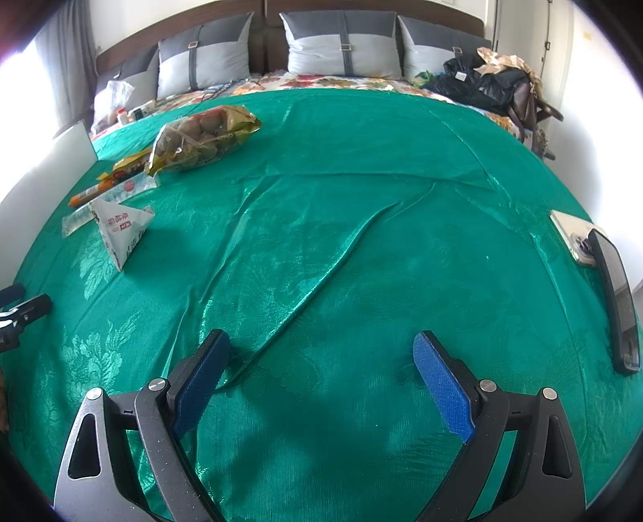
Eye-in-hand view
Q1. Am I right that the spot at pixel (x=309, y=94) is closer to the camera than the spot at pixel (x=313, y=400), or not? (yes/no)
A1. no

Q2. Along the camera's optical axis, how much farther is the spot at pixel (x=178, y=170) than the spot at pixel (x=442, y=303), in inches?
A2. ~3.6 inches

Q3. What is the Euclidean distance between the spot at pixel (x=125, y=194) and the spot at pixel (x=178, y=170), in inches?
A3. ~2.6 inches

